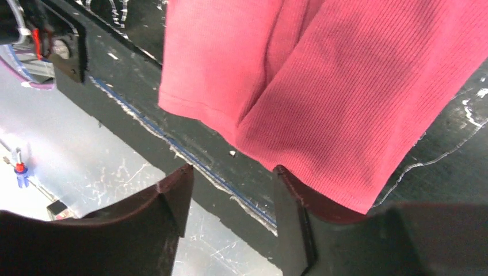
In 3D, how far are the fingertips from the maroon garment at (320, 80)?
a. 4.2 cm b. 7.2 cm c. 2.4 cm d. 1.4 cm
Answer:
b.
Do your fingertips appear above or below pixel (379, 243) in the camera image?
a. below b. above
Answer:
b.
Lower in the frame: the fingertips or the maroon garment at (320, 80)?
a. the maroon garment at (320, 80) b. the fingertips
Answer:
b.
